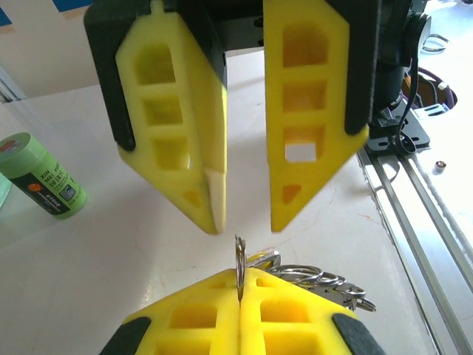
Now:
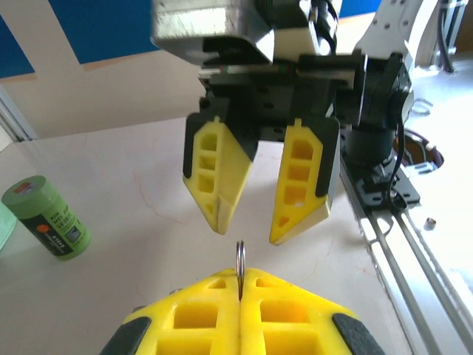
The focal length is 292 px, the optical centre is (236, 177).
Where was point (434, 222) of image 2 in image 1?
[444, 165]
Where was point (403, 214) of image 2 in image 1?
[410, 159]
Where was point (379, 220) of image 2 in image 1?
[385, 165]
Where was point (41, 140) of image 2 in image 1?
[30, 100]
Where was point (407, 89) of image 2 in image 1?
[424, 16]
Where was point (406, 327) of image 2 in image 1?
[410, 271]
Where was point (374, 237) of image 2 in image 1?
[379, 184]
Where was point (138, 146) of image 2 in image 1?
hidden
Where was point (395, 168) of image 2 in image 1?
[406, 111]
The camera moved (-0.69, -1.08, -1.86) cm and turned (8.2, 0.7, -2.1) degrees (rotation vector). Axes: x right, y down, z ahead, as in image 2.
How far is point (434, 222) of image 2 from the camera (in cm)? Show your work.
In image 1: (444, 165)
Lens distortion: small
Corrected for the turn = (444, 165) rotated by (-8.2, -0.7, 2.1) degrees = (439, 214)
Shift in y = 214 − 222 = -8 px, too small to triangulate
Depth ≈ 32.8 cm
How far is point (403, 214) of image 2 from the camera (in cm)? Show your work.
In image 1: (410, 159)
Lens distortion: small
Corrected for the turn = (410, 159) rotated by (-8.2, -0.7, 2.1) degrees = (405, 207)
Shift in y = 207 − 214 = -7 px, too small to triangulate
Depth ≈ 34.7 cm
